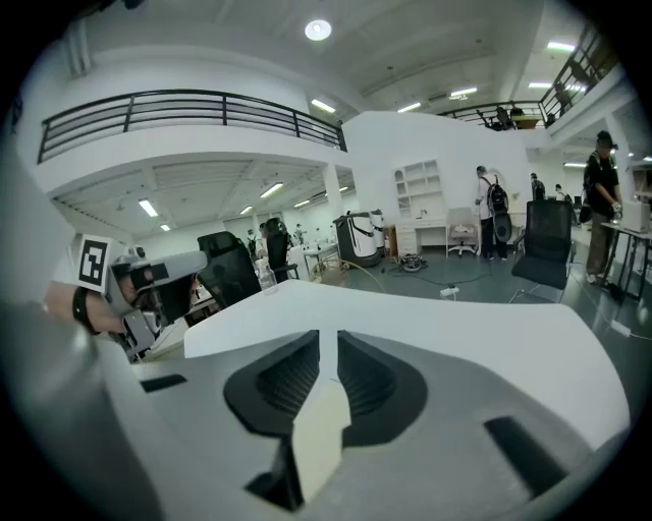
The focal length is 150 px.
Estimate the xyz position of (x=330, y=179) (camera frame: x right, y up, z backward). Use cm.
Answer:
(5.0, 174.2, -334.1)

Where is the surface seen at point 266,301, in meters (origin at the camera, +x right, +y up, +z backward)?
(-0.279, -0.213, -0.646)

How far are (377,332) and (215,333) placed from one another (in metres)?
0.554

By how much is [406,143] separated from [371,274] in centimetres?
293.7

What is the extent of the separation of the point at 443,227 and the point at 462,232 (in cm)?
55.1

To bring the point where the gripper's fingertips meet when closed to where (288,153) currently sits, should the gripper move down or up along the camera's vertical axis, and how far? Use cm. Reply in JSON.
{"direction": "up", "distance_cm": 192.7}

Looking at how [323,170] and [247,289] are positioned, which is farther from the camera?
[323,170]

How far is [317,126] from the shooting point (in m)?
3.114

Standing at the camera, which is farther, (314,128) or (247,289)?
(314,128)

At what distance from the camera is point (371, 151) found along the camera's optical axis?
329.4 cm

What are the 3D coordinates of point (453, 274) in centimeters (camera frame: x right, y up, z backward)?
(184.5, -29.0, -187.9)

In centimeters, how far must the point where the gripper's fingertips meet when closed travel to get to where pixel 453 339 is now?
34.3

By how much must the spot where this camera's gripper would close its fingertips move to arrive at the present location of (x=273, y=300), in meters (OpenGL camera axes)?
(-0.238, -0.153, -0.541)

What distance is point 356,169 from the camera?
3.746 meters

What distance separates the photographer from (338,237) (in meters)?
3.077

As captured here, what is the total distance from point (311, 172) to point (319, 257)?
266.2cm

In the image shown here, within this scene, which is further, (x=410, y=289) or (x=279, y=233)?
(x=410, y=289)

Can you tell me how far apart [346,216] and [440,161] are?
2.294m

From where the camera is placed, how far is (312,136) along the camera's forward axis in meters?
3.172

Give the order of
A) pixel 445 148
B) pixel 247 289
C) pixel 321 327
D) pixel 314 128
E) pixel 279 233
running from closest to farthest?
pixel 321 327, pixel 247 289, pixel 279 233, pixel 445 148, pixel 314 128

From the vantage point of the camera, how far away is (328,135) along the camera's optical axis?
344.1cm

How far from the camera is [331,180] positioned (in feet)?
10.981

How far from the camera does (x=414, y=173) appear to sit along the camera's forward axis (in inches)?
109.98

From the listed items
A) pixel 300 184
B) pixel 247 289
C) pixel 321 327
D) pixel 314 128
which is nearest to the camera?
pixel 321 327

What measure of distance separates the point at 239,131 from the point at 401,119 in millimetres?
3314

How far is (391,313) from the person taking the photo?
0.405 m

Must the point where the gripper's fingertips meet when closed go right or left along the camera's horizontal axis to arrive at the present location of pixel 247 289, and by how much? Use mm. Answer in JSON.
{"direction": "left", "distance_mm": 670}
